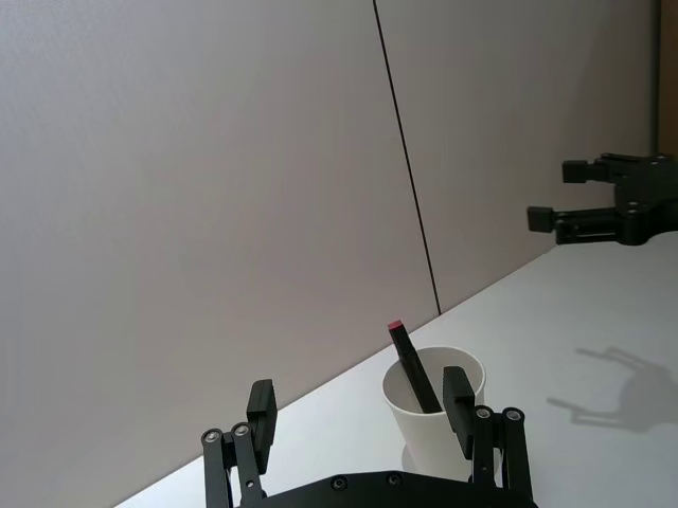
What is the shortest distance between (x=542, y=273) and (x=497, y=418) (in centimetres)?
58.3

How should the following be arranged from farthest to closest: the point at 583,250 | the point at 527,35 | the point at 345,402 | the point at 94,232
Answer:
1. the point at 583,250
2. the point at 527,35
3. the point at 345,402
4. the point at 94,232

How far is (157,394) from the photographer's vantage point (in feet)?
1.52

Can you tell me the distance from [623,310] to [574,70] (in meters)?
0.39

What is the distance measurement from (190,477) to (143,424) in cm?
8.0

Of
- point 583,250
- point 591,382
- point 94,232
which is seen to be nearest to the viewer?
point 94,232

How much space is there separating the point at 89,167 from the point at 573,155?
723mm

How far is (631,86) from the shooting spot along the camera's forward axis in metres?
0.75

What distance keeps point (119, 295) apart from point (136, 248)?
2.04 inches

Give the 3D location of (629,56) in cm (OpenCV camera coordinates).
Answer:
(50.9, -33.6, 72.8)

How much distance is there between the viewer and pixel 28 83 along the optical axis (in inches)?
13.95

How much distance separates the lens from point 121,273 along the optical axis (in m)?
0.42

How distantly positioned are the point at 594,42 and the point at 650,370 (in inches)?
20.92

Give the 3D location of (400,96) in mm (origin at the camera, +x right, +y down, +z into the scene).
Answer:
(77, -193, 533)

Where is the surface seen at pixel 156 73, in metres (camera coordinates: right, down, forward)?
(-0.177, -0.168, 0.399)

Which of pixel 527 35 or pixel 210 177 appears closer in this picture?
pixel 210 177

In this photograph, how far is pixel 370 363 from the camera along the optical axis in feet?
1.89

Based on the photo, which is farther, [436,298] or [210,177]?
[436,298]

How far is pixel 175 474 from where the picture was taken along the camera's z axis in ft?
1.57

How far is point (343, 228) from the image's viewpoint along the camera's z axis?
1.752 ft

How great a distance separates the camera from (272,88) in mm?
455

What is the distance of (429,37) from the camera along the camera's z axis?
53.3 centimetres
